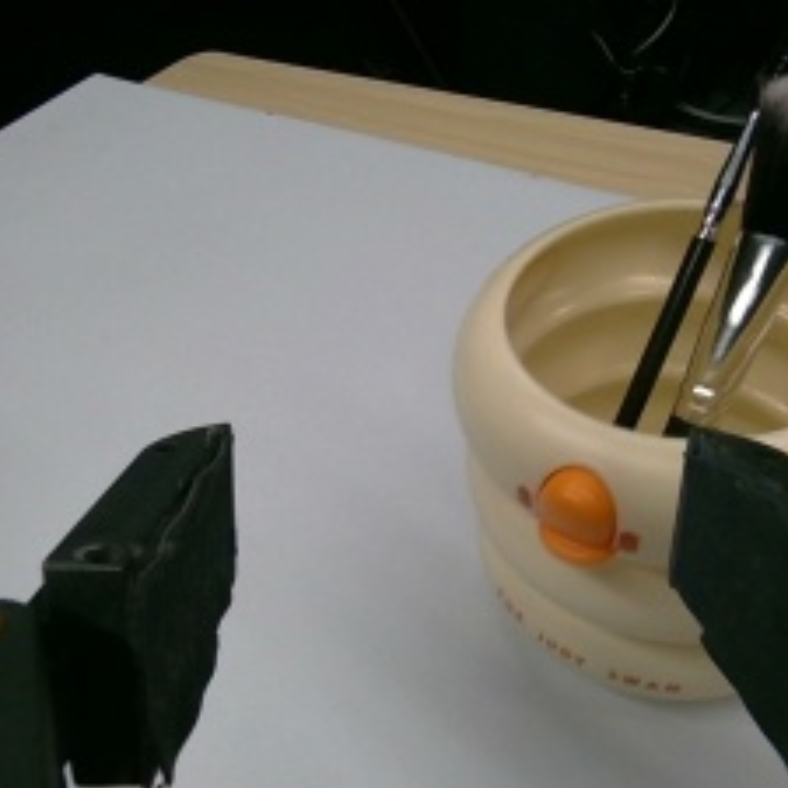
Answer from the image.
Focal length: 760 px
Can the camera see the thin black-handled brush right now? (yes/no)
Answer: yes
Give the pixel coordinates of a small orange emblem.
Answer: (576,513)
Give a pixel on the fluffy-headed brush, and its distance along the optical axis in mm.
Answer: (779,194), 166 mm
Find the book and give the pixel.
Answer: The camera can't see the book from here.
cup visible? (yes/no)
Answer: yes
